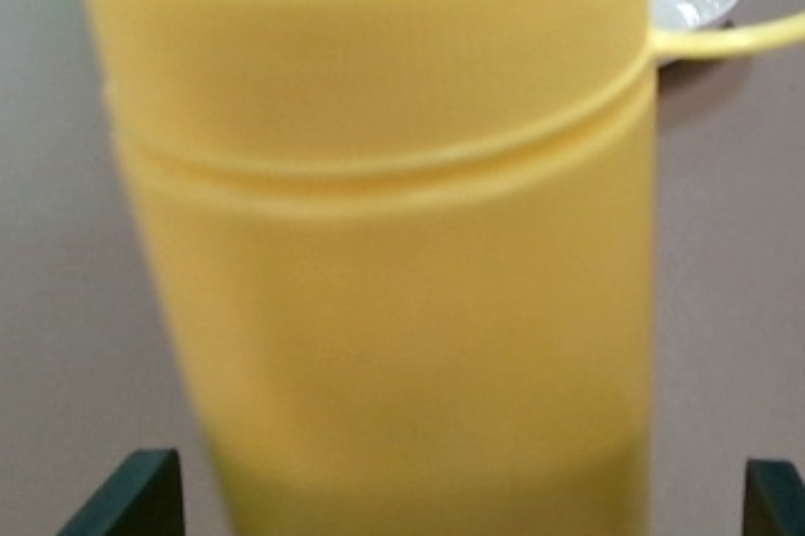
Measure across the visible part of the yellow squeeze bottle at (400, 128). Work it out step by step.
Real size ≈ 5.4 cm
Edges: (114, 128), (653, 128)
Size in the image = 653 - 114 = 539 px
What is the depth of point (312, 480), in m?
0.10
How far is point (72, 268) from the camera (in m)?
0.33
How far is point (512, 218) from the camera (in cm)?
9.0
